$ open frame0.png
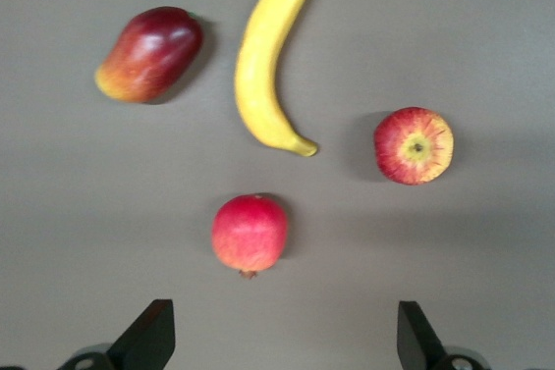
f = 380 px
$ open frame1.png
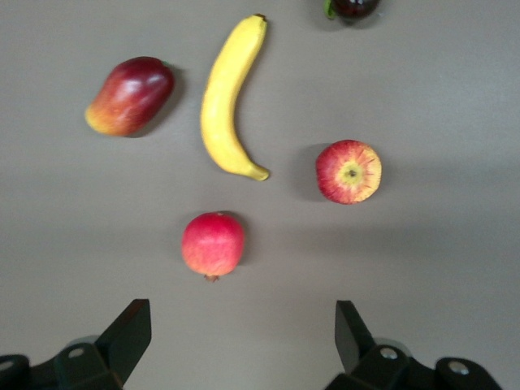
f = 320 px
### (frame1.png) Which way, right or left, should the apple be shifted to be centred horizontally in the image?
Left

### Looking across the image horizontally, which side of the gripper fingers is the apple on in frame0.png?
Right

